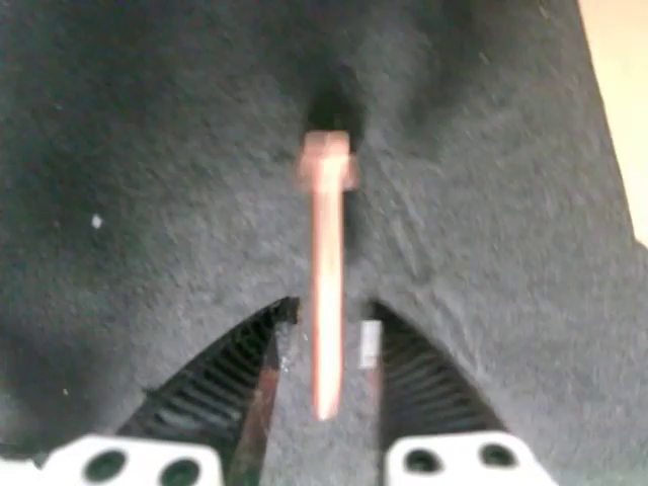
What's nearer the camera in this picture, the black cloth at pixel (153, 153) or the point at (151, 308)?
the black cloth at pixel (153, 153)

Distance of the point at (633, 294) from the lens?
18.4 centimetres

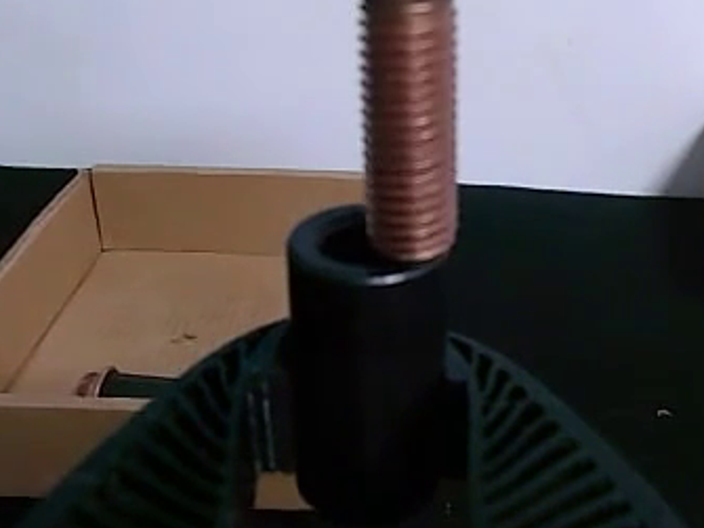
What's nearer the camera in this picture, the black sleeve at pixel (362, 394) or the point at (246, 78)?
the black sleeve at pixel (362, 394)

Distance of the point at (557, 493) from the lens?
9.7 centimetres

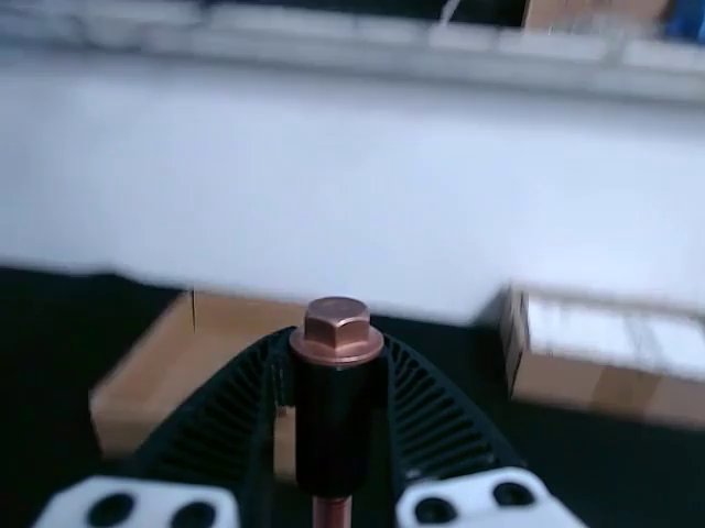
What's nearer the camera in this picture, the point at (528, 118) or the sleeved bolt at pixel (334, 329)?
the sleeved bolt at pixel (334, 329)

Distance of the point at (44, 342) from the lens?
42.0 centimetres

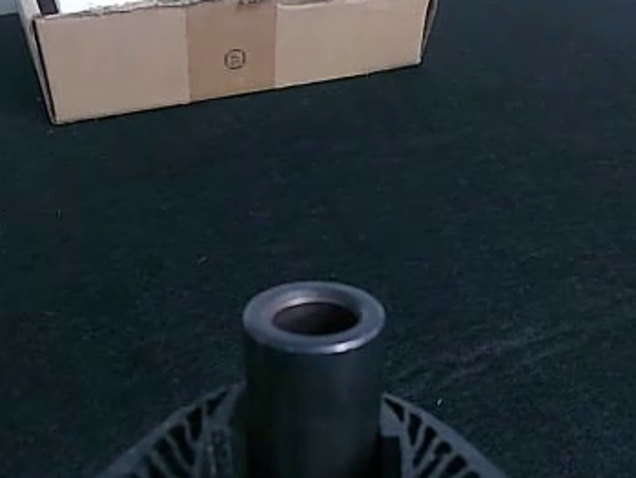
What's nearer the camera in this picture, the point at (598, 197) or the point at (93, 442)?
the point at (93, 442)

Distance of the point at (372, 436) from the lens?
11.8 centimetres

